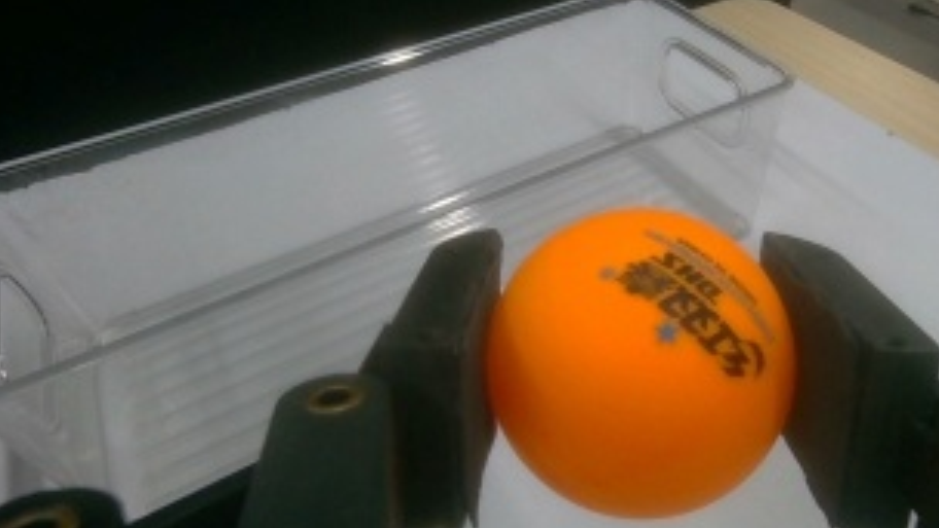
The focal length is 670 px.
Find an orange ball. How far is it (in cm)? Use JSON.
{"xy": [637, 338], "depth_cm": 6.5}
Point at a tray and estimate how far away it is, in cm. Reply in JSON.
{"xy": [183, 257], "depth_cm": 25.5}
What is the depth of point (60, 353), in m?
0.217
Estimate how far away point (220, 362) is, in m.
0.184
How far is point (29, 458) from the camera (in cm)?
16.8
